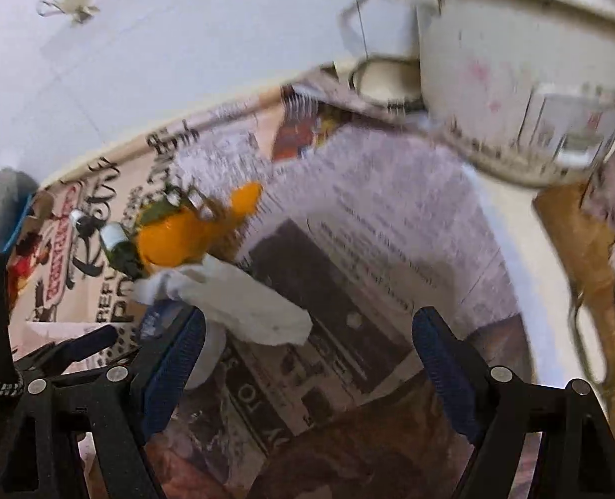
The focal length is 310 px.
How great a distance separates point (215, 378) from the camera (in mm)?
233

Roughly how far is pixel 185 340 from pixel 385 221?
215 millimetres

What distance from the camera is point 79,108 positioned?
0.347 metres

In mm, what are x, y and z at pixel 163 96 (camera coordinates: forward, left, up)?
(369, 210, 219)

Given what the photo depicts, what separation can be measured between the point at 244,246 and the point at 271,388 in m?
0.138

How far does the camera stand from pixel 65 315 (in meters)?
0.309

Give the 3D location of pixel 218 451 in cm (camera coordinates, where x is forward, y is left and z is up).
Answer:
(19.9, 7.0, -16.2)

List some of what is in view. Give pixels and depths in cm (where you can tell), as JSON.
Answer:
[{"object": "tissue", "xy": [256, 301], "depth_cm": 22.3}, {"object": "wooden board", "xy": [585, 251]}, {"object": "orange peel", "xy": [176, 241], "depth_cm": 22.6}]

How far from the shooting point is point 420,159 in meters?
0.298

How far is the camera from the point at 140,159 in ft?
1.420

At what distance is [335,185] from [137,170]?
328 millimetres

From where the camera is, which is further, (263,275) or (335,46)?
(335,46)

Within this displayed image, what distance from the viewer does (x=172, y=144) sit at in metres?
0.426

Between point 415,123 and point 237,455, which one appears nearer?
point 237,455

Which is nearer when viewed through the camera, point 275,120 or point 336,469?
point 336,469

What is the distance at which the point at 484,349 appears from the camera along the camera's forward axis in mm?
194

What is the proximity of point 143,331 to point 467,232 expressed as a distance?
11.01 inches

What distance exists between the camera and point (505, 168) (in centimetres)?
23.1
